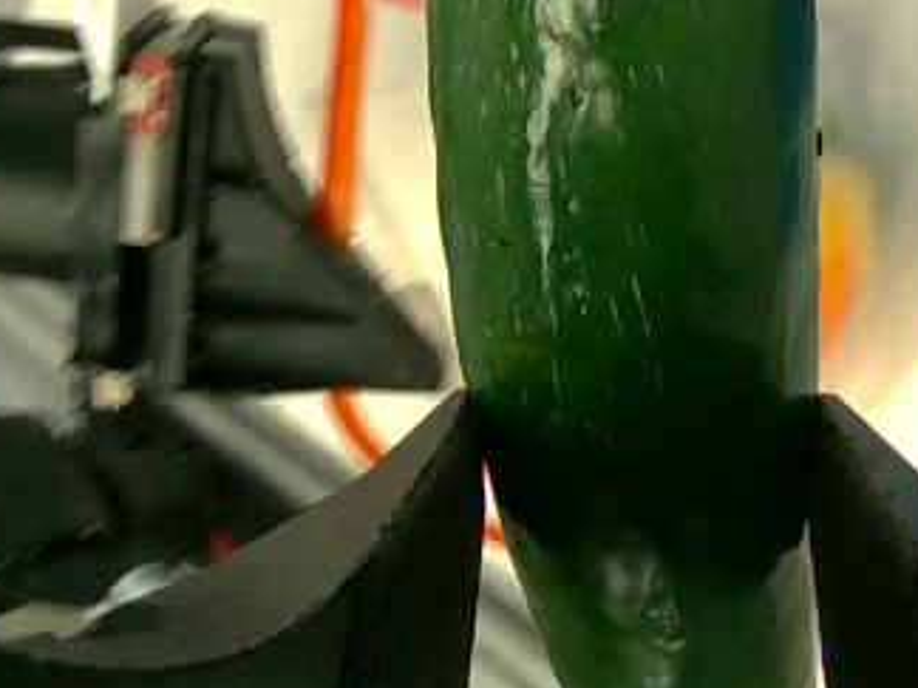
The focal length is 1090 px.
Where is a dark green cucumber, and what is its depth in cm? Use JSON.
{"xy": [619, 1], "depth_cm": 11.2}
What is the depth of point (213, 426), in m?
0.586
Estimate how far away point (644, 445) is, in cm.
12.7
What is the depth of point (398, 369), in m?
0.353
